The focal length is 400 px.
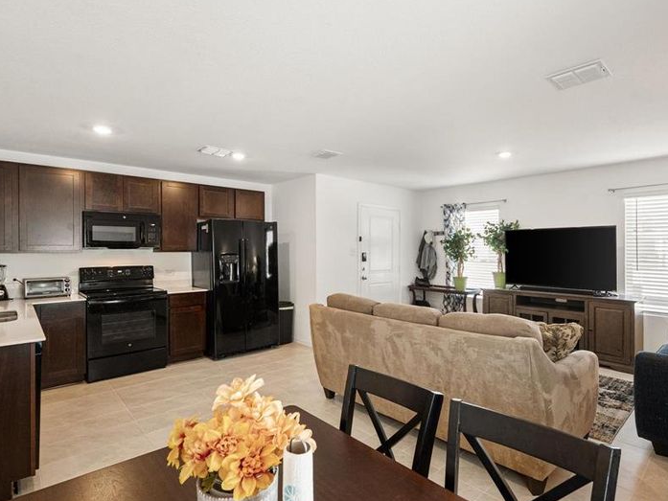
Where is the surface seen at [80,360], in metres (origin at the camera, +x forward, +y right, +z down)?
(4.34, -2.62, 1.16)

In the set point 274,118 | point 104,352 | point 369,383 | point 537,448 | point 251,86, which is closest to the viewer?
point 537,448

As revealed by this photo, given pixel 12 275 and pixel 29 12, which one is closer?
pixel 29 12

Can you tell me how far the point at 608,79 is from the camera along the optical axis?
8.00 ft

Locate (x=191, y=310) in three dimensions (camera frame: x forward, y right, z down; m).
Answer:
(5.11, -1.77, 0.77)

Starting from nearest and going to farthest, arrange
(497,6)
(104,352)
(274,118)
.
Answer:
(497,6) < (274,118) < (104,352)

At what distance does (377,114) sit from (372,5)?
1393 mm

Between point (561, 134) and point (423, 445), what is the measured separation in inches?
135

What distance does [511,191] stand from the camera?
5.89 m

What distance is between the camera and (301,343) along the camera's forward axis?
5.83 metres

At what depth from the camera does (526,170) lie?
17.0 feet

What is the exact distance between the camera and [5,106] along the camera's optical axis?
3.18 meters

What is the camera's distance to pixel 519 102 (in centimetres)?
283

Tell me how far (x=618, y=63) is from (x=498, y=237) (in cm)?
362

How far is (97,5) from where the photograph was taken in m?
1.90

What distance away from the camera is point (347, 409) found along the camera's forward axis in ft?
4.99

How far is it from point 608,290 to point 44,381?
6235mm

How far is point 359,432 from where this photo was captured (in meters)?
2.93

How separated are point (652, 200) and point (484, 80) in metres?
3.59

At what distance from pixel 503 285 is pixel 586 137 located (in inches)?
98.8

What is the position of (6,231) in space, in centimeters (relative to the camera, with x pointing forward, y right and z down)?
(428, -328, -19)

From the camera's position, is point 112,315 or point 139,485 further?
point 112,315
